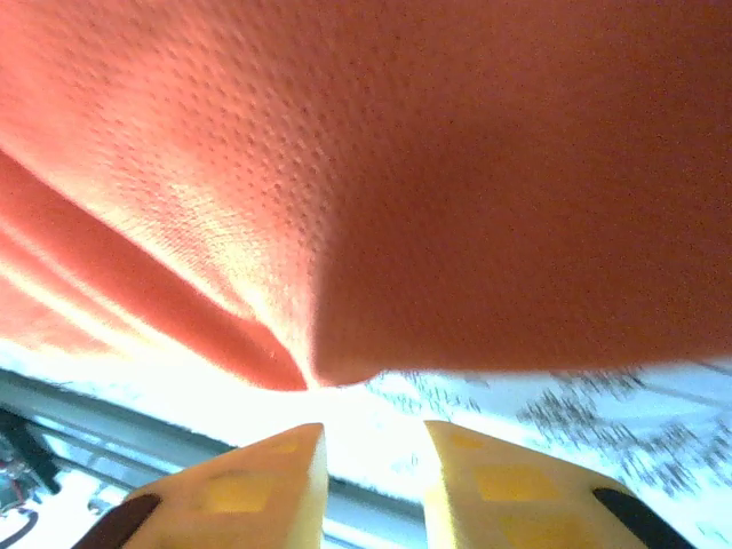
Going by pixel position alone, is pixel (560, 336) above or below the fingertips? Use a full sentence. Pixel (560, 336) appears above the fingertips in the image.
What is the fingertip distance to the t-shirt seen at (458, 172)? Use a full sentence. The t-shirt seen at (458, 172) lies roughly 5.8 centimetres from the fingertips.
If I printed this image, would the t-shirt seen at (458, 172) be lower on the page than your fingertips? No.
